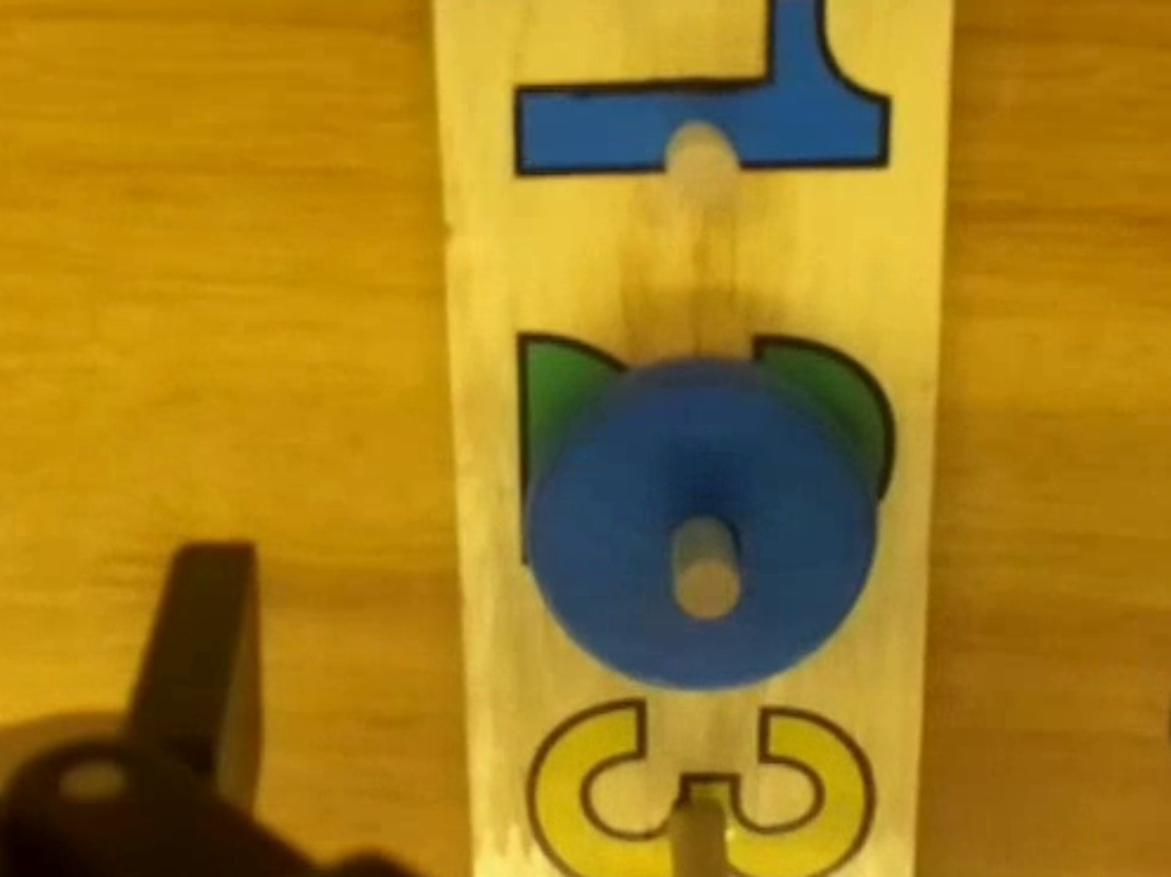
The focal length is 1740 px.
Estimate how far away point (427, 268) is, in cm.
20.4
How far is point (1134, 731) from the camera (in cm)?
21.4
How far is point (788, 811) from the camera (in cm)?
21.6
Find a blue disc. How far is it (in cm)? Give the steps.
Location: (696, 445)
Opposite edges: (583, 647), (819, 411)
Size in the image = √((819 − 583)² + (647 − 411)²) = 334 px
Actual size ≈ 3.8 cm
Depth = focal length × actual size ÷ size in the image = 1740 × 3.8 ÷ 334 = 19.8 cm
